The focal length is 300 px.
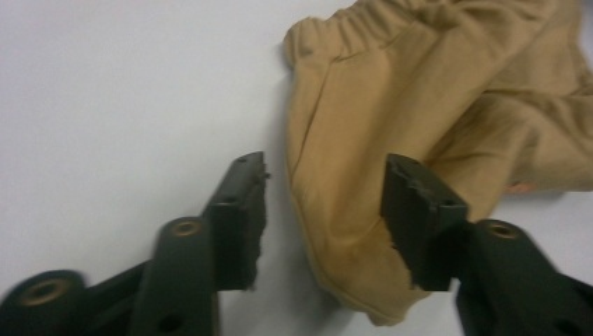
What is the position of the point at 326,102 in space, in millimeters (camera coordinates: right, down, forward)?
(17, -37, 173)

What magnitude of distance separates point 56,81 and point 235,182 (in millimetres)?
159

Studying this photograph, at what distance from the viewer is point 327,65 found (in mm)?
184

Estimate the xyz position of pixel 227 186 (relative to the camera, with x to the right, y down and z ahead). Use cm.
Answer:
(-1.9, 0.5, 8.3)

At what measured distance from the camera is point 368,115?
0.171m

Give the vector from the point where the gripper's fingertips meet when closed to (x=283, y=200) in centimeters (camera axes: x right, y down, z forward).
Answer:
(-1.7, 1.0, 4.6)

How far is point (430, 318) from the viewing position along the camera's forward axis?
143 millimetres

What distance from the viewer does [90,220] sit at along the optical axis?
5.58 inches

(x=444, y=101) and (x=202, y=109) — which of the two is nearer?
(x=444, y=101)

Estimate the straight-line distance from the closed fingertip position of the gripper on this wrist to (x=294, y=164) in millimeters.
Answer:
35

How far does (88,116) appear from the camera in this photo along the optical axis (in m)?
0.166

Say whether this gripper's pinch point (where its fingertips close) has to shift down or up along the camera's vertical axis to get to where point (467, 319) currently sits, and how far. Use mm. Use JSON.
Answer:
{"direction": "down", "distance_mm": 26}

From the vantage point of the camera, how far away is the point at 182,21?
20.9 cm

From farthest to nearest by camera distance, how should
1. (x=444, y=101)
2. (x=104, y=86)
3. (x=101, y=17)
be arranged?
1. (x=101, y=17)
2. (x=104, y=86)
3. (x=444, y=101)

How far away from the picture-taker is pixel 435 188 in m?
0.080

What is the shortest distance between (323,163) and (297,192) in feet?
0.096

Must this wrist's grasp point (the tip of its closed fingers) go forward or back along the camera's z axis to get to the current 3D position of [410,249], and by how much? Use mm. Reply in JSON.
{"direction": "back", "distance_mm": 32}

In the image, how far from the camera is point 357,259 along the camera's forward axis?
110 mm

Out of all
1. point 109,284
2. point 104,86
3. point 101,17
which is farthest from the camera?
point 101,17

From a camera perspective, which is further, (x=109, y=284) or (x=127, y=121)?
(x=127, y=121)

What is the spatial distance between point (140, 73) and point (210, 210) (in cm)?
14.8

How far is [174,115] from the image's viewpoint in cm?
17.4

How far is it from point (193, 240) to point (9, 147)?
0.497 ft

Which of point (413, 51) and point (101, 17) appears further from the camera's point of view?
point (101, 17)

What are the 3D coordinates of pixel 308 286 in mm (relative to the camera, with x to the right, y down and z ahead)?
(5, 55, 143)

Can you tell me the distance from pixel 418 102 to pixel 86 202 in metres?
0.173

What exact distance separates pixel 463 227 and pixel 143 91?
17.8 centimetres
